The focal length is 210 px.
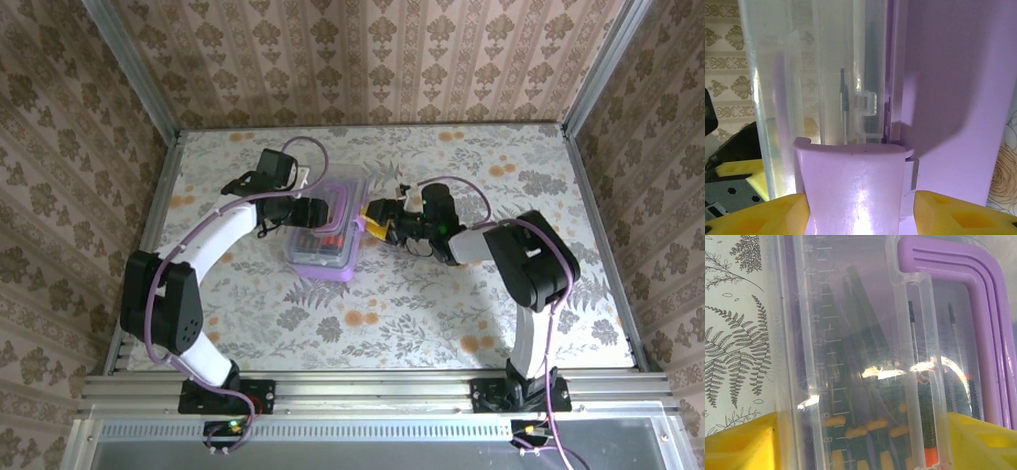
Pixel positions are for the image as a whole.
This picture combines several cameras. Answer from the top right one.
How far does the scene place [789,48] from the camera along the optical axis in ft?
0.301

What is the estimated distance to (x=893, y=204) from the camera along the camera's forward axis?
91mm

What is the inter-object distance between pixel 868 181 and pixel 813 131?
0.037 m

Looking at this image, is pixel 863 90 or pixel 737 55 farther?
pixel 737 55

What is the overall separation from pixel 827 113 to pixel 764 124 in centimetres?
3.2

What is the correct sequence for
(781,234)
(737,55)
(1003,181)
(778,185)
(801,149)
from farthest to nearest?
(737,55) → (1003,181) → (778,185) → (801,149) → (781,234)

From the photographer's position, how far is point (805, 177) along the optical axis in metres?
0.088

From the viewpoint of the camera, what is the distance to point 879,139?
0.098m

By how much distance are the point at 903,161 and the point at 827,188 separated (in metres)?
0.034

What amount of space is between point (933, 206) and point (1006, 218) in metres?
0.022

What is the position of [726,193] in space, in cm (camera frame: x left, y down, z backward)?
(10.1, 5.6, -15.1)

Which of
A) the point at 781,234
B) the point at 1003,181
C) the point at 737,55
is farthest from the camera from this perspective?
the point at 737,55

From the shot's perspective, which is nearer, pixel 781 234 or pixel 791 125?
pixel 781 234

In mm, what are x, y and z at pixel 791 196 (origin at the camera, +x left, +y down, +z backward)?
(28, 32, -84)

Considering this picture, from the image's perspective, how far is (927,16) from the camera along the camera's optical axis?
0.299 ft

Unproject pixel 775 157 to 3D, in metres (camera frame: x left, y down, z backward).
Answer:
(0.044, 0.021, -0.106)

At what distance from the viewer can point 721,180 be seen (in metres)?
0.147

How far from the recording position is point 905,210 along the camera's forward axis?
0.098 meters

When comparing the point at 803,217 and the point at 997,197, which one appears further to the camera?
the point at 997,197

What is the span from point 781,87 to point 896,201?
0.240 ft

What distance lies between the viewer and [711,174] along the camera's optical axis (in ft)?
0.503

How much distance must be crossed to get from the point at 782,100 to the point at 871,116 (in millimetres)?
42

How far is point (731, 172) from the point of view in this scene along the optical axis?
0.502ft
